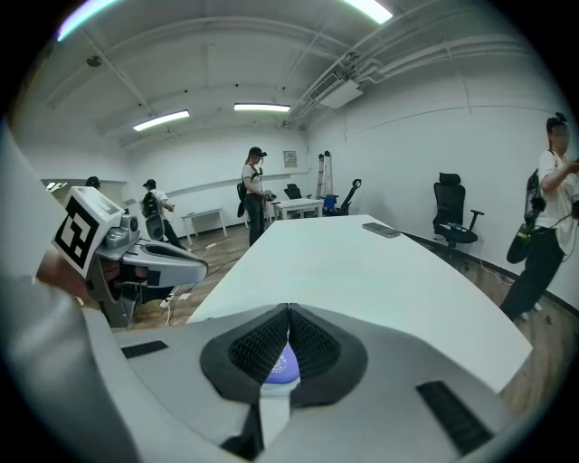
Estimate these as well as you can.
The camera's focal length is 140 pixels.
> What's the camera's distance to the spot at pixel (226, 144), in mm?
Depth: 3377 mm.
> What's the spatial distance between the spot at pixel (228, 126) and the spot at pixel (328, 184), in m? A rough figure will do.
roughly 3.47 m
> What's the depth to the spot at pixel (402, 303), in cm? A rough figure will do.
Somewhere near 20 cm.
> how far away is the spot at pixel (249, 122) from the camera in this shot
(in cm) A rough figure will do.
Looks like 327 cm.
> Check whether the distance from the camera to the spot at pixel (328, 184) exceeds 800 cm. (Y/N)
N
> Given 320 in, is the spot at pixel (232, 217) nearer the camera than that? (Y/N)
Y
